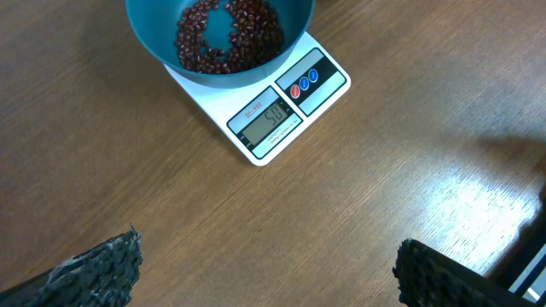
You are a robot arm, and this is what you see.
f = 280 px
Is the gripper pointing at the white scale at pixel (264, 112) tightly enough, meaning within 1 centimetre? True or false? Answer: False.
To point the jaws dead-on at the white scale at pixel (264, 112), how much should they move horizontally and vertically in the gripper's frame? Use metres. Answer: 0.010 metres left, 0.022 metres down.
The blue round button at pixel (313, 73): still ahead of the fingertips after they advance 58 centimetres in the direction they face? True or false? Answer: False.
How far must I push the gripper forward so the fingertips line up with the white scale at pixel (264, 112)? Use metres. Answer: About 0.230 metres.
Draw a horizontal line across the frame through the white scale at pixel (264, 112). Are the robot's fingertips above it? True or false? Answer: False.
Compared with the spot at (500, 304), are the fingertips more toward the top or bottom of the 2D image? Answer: Top.
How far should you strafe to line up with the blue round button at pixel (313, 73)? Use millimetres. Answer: 47 millimetres right.
